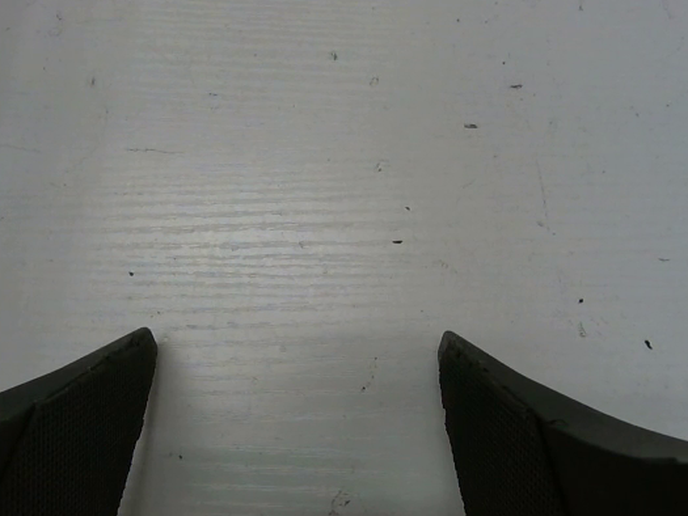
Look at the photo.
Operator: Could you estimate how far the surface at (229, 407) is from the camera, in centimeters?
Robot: 14 centimeters, roughly.
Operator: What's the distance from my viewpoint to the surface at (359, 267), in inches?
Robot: The camera is 6 inches from the surface at (359, 267).
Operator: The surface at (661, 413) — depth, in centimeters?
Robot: It's roughly 15 centimeters from the lens.
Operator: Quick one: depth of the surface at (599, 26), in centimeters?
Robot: 19 centimeters or so.
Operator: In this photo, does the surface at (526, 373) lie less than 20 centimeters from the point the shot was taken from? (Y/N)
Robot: Y
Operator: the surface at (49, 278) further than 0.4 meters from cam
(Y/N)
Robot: N
